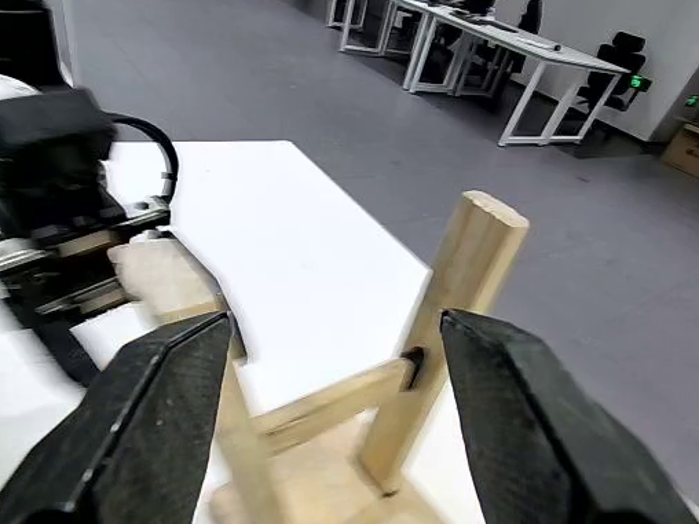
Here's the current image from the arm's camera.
(1) Is the distance from the camera to the spot at (x=141, y=356) smaller than the distance from the camera to the spot at (x=461, y=249)? Reply YES or NO.
Solution: YES
(2) Is the camera more than 26 millimeters away from the spot at (x=147, y=377)? Reply YES or NO.
Solution: YES
(3) Of the spot at (x=317, y=189) and the spot at (x=178, y=498), which sits deeper in the scene?
Solution: the spot at (x=317, y=189)
